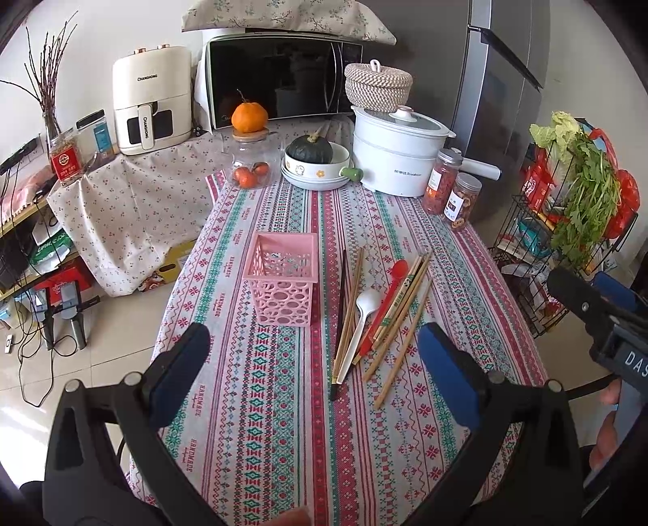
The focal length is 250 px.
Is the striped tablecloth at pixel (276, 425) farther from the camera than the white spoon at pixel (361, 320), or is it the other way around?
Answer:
The white spoon is deeper.
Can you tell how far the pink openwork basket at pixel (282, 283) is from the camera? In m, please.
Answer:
0.257 m or so.
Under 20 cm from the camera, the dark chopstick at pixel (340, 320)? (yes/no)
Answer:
No.
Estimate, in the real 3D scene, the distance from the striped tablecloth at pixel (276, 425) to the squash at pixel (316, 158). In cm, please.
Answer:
About 48.1 cm, straight-line.
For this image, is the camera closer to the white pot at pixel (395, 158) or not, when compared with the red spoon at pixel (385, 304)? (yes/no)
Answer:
No.
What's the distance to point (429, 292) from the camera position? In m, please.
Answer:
I'd say 0.358 m.
